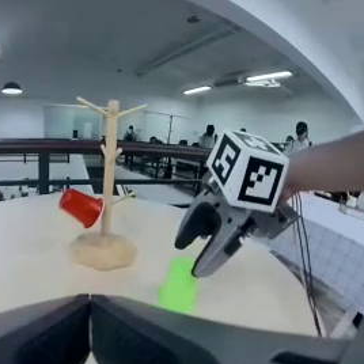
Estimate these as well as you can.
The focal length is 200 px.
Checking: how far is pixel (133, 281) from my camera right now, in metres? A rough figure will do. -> 0.37
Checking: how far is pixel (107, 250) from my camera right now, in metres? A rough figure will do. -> 0.44
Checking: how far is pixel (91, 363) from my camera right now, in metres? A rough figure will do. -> 0.19
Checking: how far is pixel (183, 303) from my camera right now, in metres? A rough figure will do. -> 0.33
